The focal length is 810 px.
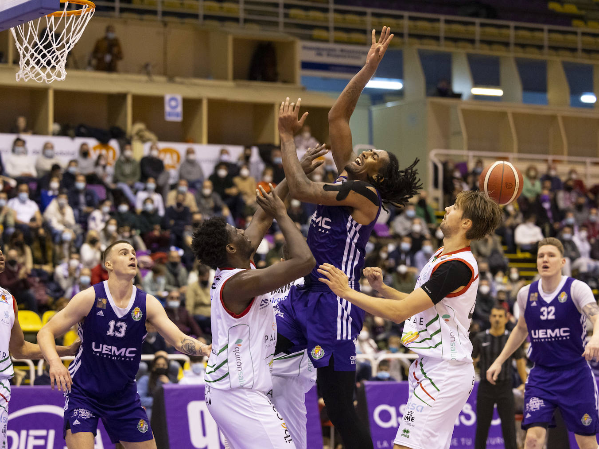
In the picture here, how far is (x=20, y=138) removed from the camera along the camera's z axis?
49.7 feet

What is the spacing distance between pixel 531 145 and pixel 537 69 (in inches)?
90.0

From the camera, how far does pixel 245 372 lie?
4.74m

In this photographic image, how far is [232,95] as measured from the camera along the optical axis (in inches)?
753

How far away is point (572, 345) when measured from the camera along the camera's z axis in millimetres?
6967

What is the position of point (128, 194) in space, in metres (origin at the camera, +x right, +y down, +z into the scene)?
(-3.23, -0.57, 15.26)

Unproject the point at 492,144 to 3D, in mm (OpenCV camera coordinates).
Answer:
(5632, -2353, 23613)

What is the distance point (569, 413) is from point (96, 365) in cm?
391

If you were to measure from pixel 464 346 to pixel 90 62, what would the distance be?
15.1 metres

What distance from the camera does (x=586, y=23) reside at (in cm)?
2565

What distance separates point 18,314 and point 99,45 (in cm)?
797

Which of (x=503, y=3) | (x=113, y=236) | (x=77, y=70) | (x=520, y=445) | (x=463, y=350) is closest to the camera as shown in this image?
(x=463, y=350)

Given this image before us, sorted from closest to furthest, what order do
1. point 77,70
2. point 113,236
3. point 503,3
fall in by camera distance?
1. point 113,236
2. point 77,70
3. point 503,3

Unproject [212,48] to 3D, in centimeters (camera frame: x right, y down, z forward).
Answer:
(-217, -440, 2013)

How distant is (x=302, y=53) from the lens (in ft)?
69.7

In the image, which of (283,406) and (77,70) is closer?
(283,406)

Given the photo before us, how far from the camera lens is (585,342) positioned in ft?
24.4

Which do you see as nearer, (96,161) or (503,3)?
(96,161)

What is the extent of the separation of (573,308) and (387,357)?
14.0ft

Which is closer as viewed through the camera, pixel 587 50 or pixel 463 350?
pixel 463 350

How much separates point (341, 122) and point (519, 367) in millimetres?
5721

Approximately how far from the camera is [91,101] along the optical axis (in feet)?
61.6

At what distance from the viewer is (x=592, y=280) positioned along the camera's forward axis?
55.7 ft
